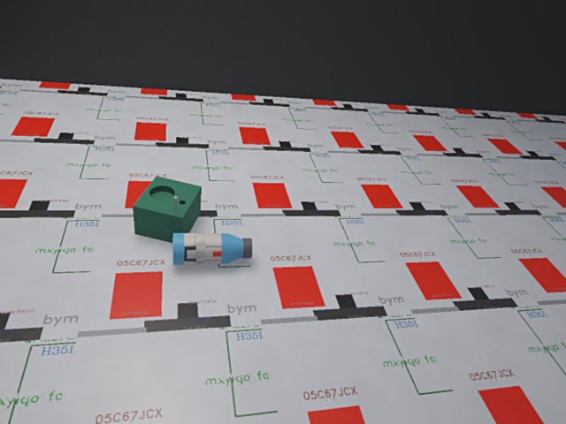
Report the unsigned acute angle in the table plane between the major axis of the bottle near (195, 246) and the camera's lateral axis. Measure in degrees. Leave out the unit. 10
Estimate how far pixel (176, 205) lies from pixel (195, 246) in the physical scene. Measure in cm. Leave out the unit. 6.9
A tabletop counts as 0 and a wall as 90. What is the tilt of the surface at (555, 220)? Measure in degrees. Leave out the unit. 0
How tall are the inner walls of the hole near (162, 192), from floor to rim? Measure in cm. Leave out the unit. 1.2
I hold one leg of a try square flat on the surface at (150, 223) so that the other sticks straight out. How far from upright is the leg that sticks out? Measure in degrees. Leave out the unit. 90
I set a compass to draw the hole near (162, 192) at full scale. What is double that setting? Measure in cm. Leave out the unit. 3.8
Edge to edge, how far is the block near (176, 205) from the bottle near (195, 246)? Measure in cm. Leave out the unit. 0.8
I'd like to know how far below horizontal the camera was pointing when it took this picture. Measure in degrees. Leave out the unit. 38
